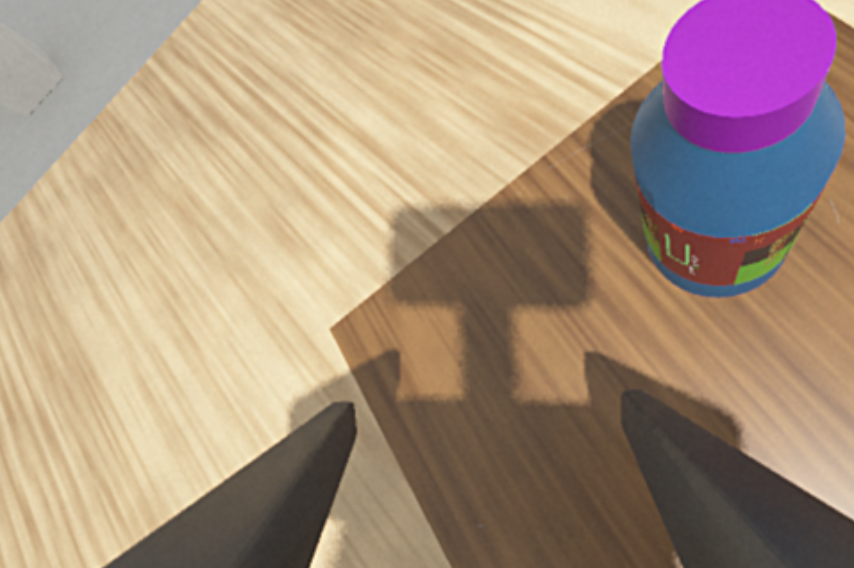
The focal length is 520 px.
Getting the TCP in line with the bottle takes 4.8 centimeters to the right and 6.2 centimeters up.
Aligning the fingers with pixel column 765, row 243, as seen in the wrist camera, takes a vertical move of 3.6 centimeters up.
Lining my fingers up with pixel column 765, row 243 takes a sideways move of 7.1 centimeters to the right.
